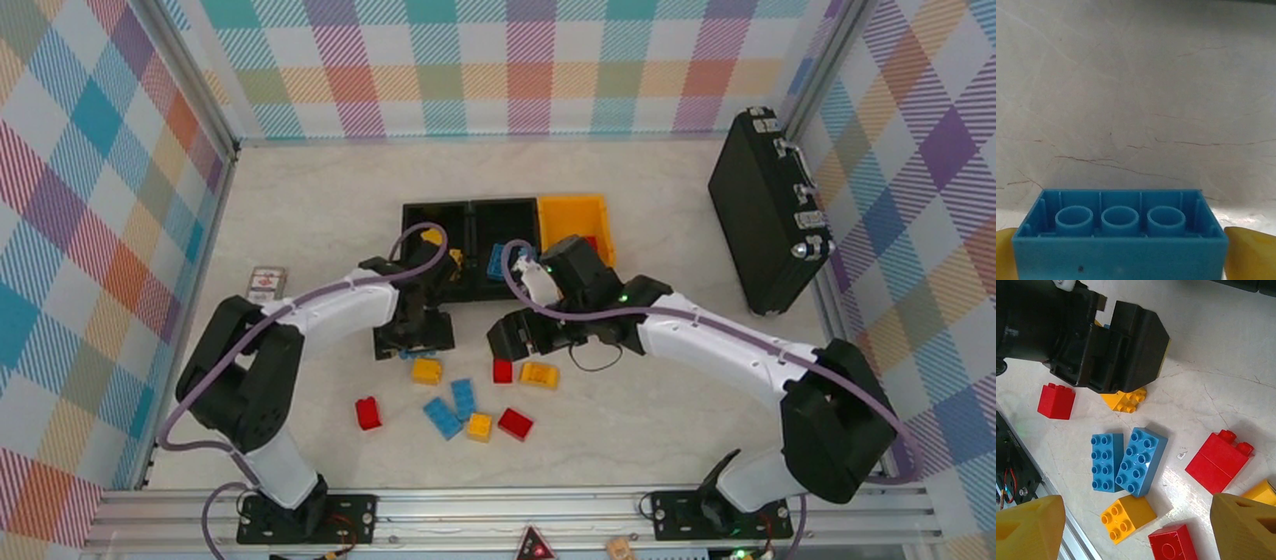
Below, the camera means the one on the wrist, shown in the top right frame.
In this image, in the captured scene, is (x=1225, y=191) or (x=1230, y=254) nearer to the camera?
(x=1230, y=254)

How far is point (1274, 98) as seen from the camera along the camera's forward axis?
95 mm

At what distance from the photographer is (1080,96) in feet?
0.301

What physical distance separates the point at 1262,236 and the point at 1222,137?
3.6cm

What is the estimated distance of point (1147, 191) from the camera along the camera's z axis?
101mm

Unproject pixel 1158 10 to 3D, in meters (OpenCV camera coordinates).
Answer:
(0.007, -0.043, 0.085)

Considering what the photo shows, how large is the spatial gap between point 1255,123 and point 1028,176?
0.294 ft

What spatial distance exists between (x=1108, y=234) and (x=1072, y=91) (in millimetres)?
50

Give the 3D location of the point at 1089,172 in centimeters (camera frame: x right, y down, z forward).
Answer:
(-1.8, 1.3, 10.0)

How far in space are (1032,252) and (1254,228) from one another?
0.090 m

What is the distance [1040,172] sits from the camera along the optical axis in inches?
3.91

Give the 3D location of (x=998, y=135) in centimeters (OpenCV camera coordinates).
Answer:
(-5.2, -0.2, 9.4)

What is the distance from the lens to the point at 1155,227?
0.266 feet

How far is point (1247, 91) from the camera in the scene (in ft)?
0.309

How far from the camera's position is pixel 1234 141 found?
99mm

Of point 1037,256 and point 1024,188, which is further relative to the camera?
point 1024,188

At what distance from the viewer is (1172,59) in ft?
0.294

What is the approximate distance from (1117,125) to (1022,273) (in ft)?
0.189

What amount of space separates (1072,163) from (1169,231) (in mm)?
44

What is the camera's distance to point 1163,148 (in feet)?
0.325
